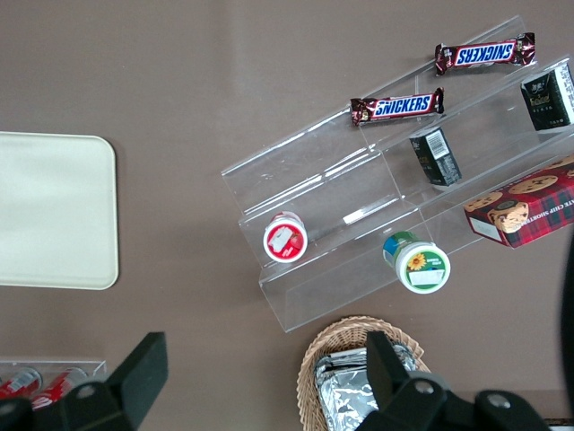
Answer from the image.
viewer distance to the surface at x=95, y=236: 23.4 in.
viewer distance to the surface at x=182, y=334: 24.4 in.
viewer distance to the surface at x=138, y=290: 24.0 in.
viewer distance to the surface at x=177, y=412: 25.5 in.
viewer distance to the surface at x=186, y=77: 21.6 in.
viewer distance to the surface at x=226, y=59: 21.4 in.
